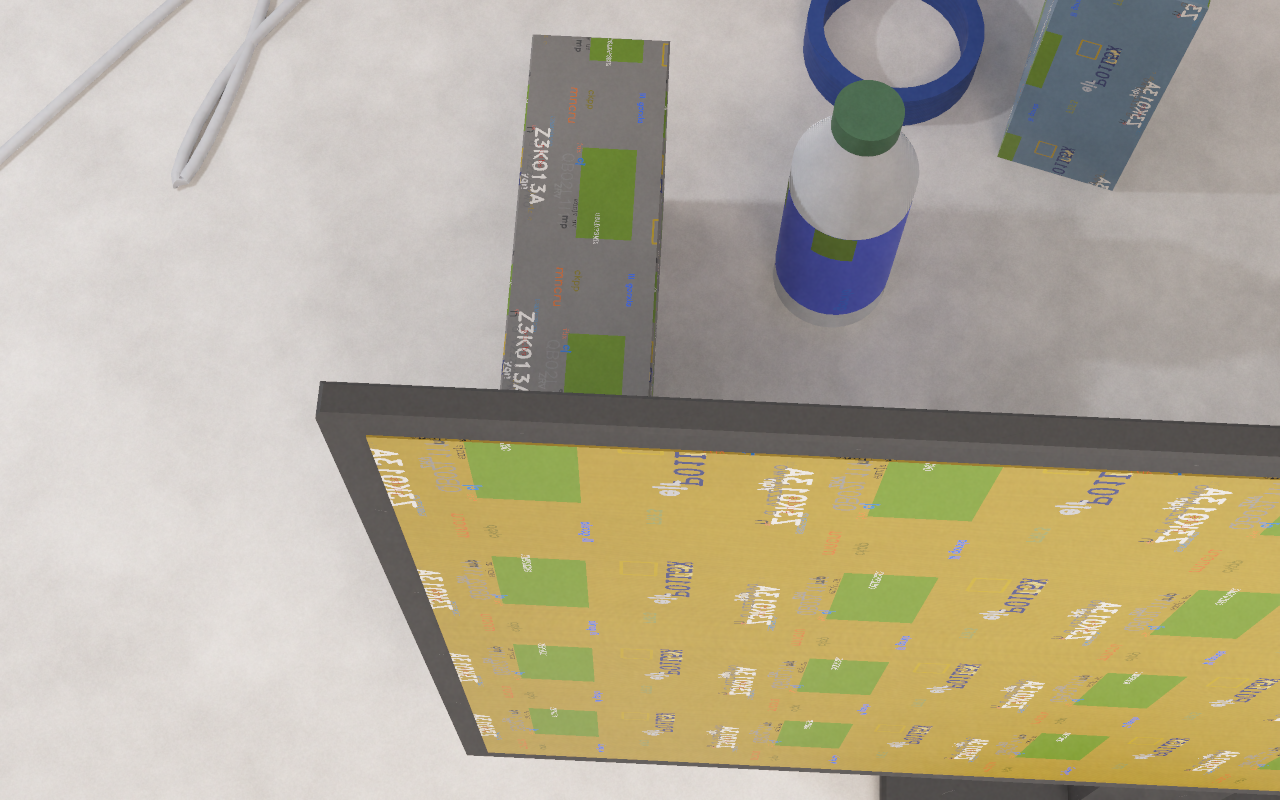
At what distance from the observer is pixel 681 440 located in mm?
344

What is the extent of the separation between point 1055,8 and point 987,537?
0.456m

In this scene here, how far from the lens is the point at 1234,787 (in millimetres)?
650

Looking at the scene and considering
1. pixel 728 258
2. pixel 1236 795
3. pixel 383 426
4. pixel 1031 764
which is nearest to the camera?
pixel 383 426

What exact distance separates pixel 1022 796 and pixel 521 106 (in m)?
0.429

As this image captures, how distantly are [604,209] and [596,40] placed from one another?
8.4cm

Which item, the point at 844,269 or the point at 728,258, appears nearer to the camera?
the point at 844,269

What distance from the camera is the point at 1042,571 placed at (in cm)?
41.1

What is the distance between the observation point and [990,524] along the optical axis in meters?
0.381

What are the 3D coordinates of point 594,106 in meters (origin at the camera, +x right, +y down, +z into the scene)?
(-0.020, -0.126, 0.743)

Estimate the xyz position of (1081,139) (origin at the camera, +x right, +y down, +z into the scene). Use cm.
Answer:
(22.0, -13.0, 86.4)

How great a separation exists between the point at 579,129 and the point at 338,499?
0.221 metres

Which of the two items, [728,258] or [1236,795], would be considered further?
[728,258]

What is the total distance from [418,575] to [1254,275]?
1.908ft

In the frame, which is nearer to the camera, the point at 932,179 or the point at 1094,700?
the point at 1094,700

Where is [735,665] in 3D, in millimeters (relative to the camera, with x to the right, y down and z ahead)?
(28, 78, 511)

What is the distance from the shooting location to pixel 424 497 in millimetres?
382

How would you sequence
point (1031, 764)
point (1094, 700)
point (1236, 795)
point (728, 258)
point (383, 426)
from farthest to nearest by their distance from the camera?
point (728, 258) → point (1236, 795) → point (1031, 764) → point (1094, 700) → point (383, 426)

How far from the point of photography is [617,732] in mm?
610

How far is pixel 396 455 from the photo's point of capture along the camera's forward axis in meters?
0.358

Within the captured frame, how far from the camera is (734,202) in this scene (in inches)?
35.12

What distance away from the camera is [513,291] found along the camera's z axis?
0.710 m

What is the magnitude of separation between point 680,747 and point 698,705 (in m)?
0.071
